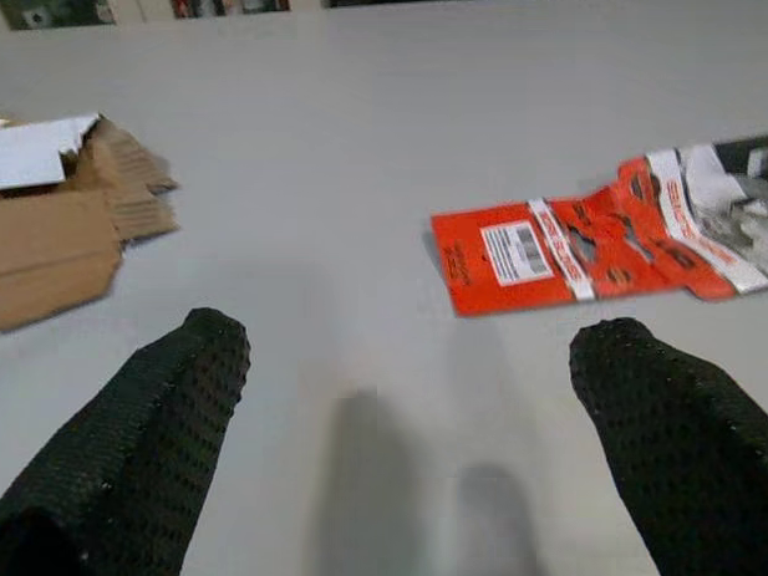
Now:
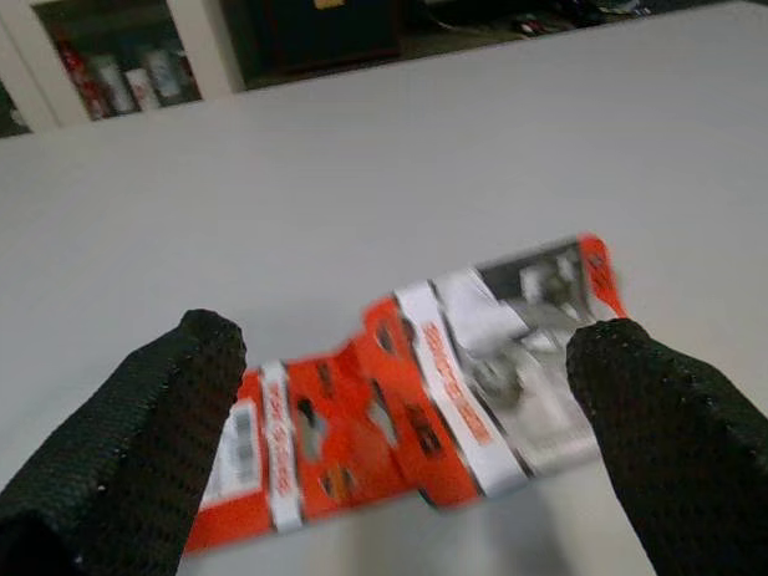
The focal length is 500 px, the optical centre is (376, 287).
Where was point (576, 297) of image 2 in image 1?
out of view
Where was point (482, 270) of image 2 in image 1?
[717, 145]
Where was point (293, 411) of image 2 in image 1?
[565, 231]
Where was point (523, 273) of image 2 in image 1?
[752, 152]
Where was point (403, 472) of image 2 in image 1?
[667, 276]
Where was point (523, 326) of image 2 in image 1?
[743, 195]
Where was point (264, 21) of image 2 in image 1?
out of view
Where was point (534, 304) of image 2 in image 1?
[753, 179]
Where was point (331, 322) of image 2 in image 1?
[569, 179]
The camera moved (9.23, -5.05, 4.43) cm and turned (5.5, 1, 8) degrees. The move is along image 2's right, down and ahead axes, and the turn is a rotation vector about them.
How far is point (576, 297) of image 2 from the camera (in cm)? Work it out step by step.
In image 1: out of view, so can't triangulate
Depth by eye ≈ 16.4 cm
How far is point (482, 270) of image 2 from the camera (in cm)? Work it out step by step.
In image 1: (717, 145)
Lens distortion: small
Without the rotation = (717, 145) rotated by (-5.5, -1, -8) degrees = (677, 153)
Shift in x = 677 - 482 = 195 px
Pixels from centre = 677 - 376 = 301 px
Depth = (focal length * move right - pixels from centre * move ahead) / shift = (500 * 9.23 - 301 * 4.43) / 195 = (4615 - 1333.43) / 195 = 3281.57 / 195 = 16.8 cm
